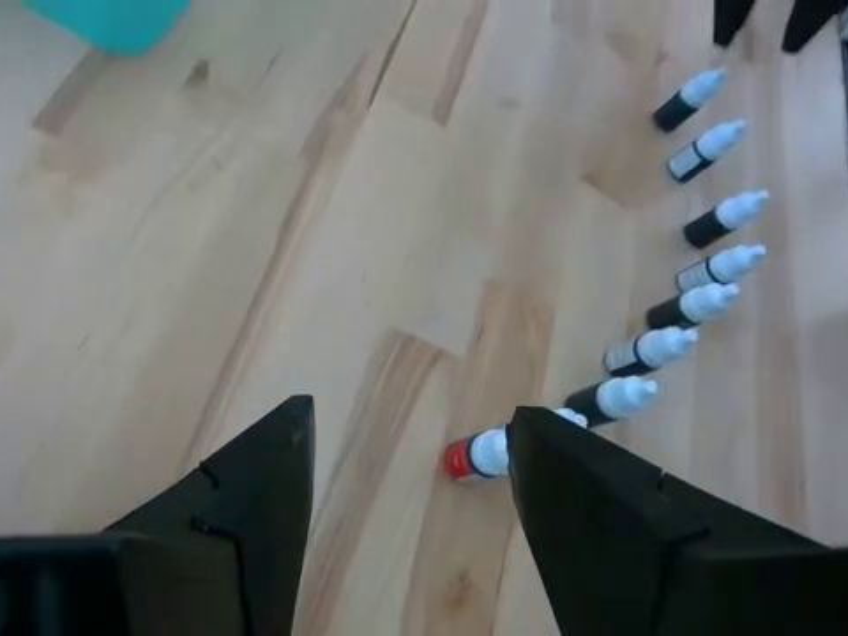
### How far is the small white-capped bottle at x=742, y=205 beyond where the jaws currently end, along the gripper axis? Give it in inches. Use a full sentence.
The remaining forward travel before the fingers are even with the small white-capped bottle at x=742, y=205 is 9.0 inches.

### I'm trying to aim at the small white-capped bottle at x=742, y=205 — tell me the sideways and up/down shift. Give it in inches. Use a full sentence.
Relative to where the gripper currently aims, the small white-capped bottle at x=742, y=205 lies 8.0 inches right and 0.3 inches up.

